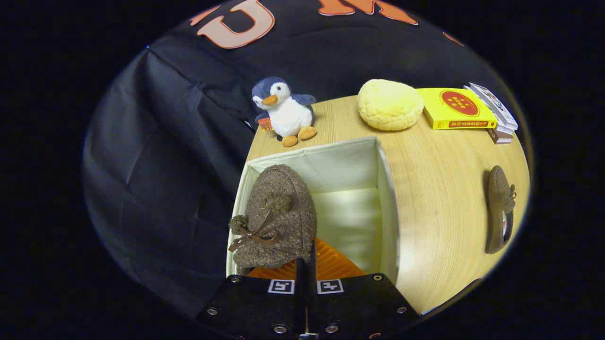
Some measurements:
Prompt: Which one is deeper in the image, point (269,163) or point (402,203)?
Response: point (402,203)

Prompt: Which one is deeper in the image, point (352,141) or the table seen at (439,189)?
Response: the table seen at (439,189)

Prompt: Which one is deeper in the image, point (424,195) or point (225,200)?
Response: point (225,200)

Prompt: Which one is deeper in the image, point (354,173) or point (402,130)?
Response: point (402,130)

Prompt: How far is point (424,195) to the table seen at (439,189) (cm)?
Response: 4.2 cm

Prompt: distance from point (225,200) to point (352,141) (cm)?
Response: 78.3 cm

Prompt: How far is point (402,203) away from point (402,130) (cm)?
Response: 21.6 cm

